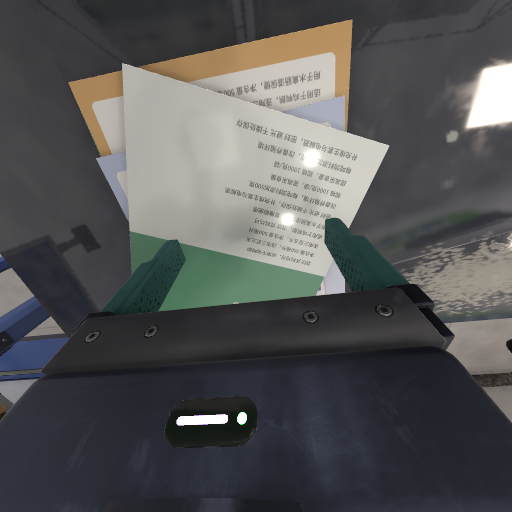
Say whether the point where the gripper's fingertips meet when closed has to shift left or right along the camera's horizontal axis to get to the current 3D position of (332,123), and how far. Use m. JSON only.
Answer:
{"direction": "right", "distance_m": 0.064}

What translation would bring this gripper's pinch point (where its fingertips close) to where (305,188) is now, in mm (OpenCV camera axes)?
(48, -48, 23)

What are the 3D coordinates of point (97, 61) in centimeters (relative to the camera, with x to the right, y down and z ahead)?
(-14.9, -18.3, 18.5)

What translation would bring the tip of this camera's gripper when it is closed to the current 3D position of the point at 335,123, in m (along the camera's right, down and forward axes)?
(0.067, -0.093, 0.003)

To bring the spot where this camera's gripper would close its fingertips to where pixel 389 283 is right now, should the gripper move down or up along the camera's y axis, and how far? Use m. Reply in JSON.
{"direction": "down", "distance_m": 0.023}

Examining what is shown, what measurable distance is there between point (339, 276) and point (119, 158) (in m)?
0.242

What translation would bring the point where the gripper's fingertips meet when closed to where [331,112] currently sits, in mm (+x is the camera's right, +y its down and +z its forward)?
(62, -99, 0)

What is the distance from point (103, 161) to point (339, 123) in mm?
201

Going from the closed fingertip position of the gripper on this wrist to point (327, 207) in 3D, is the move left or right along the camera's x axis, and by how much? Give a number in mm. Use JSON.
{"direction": "right", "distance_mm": 70}

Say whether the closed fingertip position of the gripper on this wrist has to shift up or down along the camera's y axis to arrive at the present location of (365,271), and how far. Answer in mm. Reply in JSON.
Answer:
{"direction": "down", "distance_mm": 19}

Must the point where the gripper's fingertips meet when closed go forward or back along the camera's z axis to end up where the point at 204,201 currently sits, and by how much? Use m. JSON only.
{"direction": "forward", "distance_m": 0.031}

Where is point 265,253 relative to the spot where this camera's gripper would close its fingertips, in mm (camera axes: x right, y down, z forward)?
(14, 9, 54)

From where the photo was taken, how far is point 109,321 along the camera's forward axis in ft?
0.229

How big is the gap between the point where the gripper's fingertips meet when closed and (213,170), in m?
0.073

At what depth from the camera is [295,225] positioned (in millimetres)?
191

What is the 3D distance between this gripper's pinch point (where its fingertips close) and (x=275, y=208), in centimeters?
5.1

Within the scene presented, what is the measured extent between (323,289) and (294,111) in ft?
0.577

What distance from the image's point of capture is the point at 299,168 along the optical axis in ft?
0.552

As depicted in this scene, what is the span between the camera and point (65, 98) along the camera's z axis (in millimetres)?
199

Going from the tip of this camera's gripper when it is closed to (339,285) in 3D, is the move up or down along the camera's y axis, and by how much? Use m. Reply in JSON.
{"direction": "down", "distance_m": 0.046}
